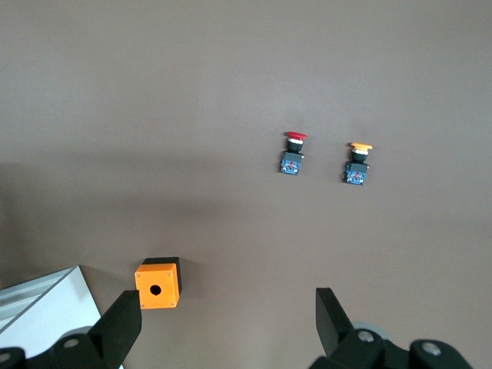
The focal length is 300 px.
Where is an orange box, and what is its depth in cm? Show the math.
Location: (157, 277)
Opposite edges: (157, 257), (159, 307)
Apparent size = √((159 − 157)² + (307 − 257)²) = 50 px
Actual size ≈ 9.6 cm
Distance from the camera = focal length × actual size ÷ apparent size = 300 × 9.6 ÷ 50 = 57.6 cm
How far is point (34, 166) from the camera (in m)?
0.579
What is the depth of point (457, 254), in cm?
62.1
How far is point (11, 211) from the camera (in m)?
0.595
